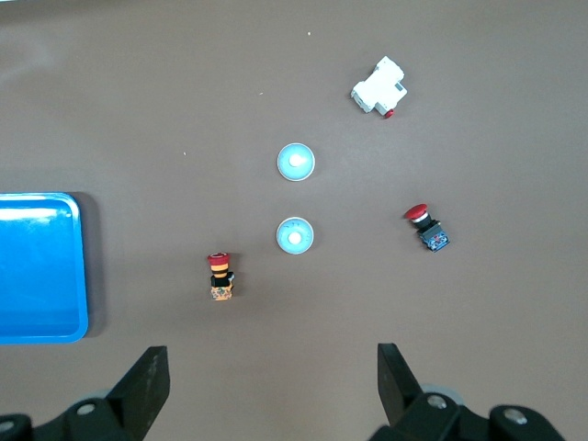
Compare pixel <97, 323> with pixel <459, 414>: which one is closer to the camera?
pixel <459, 414>
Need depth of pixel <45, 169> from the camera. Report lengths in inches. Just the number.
24.5
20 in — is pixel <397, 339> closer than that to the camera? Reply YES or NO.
NO
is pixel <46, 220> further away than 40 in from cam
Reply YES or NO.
NO
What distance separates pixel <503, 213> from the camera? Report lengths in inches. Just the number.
24.0
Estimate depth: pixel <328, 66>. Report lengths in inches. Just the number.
23.5
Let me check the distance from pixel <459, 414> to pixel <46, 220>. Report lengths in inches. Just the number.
28.5
